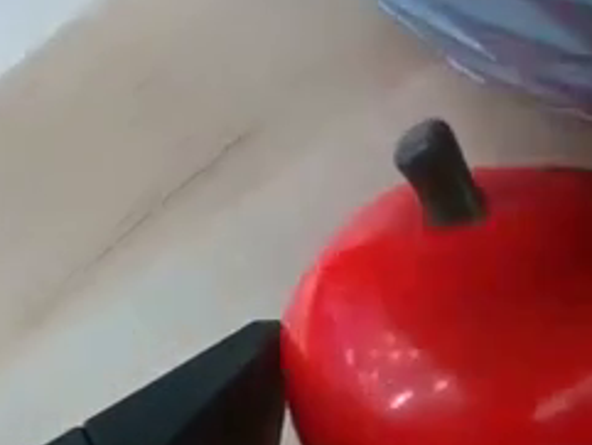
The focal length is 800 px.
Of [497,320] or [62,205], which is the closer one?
[497,320]

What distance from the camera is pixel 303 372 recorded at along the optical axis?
3.83 inches

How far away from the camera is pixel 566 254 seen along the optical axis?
8.8 centimetres

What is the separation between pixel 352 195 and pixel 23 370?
0.070 metres

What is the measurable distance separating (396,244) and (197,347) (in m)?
0.065

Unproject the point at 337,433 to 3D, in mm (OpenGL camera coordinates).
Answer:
(5, -24, -93)

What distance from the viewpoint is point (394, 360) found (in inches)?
3.47

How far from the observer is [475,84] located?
0.134m

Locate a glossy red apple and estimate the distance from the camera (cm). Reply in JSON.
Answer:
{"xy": [507, 382], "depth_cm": 8.3}

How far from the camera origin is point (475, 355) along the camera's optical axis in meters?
0.085

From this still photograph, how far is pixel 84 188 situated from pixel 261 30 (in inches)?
1.70

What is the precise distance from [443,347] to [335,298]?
1.5 centimetres

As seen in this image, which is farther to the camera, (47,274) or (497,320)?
(47,274)

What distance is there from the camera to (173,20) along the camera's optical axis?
0.149 metres

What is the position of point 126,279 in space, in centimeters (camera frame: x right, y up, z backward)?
(-3.0, -1.0, -15.4)

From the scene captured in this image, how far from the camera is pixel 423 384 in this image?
0.086m

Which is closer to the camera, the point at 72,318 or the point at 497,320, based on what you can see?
the point at 497,320

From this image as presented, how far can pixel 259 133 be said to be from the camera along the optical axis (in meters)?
0.146
